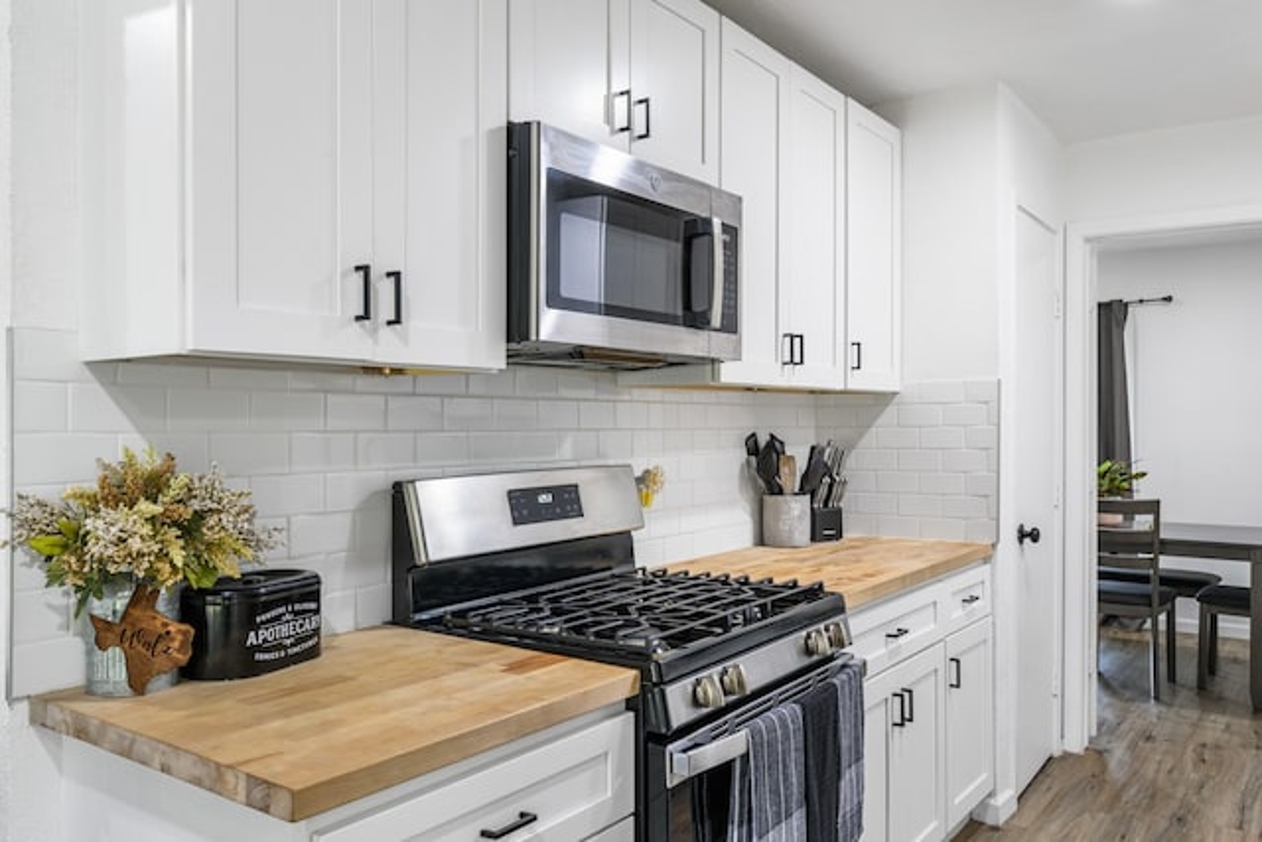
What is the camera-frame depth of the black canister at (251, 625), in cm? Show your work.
Edges: (180, 619), (322, 619)
True size parallel to the image plane ≈ 22.6 cm
Size in pixels = 322 - 180 = 142 px
Focal length ≈ 970 px
Distance from the camera = focal length · true size / size in pixels = 970 · 22.6 / 142 = 154.4 cm
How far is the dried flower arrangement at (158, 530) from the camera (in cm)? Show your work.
Edges: (45, 580), (251, 492)
True size parallel to the image plane ≈ 32.9 cm
Size in pixels = √((251 - 45)² + (580 - 492)²) = 224 px
Distance from the camera = focal length · true size / size in pixels = 970 · 32.9 / 224 = 142.5 cm
